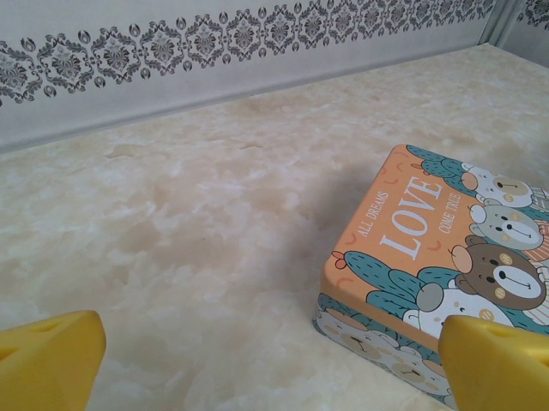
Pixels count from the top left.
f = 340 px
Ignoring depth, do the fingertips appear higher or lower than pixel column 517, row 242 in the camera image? lower
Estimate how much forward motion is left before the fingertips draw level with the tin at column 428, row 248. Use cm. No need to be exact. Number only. 12
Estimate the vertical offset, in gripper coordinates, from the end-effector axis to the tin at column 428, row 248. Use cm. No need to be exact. down: 5
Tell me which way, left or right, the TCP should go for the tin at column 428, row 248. right
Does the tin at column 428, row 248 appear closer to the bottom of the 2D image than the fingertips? no
